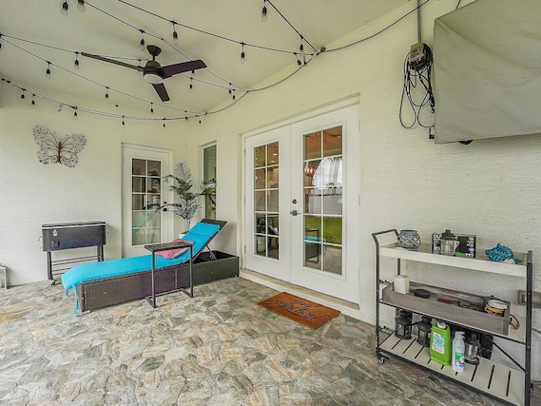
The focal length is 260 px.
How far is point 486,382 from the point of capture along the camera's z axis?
163 cm

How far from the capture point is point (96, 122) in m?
4.16

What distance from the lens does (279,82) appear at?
11.3ft

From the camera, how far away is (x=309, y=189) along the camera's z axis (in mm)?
3241

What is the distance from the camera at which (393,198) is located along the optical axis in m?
2.38

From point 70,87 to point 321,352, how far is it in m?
4.65

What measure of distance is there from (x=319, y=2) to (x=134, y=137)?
3721mm

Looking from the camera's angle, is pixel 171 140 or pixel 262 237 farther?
pixel 171 140

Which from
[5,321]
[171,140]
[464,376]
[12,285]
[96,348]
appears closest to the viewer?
[464,376]

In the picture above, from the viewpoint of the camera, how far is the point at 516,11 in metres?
1.63

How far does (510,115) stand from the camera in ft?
5.45

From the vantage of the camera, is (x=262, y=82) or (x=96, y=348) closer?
(x=96, y=348)

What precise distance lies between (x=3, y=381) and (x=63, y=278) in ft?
4.41

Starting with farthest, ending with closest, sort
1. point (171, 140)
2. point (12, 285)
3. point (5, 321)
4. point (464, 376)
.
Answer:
point (171, 140) → point (12, 285) → point (5, 321) → point (464, 376)

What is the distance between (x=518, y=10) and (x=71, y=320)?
425 cm

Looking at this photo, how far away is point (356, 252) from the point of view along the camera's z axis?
2785mm

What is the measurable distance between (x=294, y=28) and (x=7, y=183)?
430 cm

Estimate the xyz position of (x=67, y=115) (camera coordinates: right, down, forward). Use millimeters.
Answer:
(-3187, -1367, 3921)

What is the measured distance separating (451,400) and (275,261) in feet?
7.71

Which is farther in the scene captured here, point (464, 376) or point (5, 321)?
point (5, 321)

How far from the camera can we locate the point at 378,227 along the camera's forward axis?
8.13 ft

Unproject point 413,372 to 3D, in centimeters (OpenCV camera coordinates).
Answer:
(99, 118, 184)

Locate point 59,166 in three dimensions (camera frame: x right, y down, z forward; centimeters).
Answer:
(-327, -56, 387)
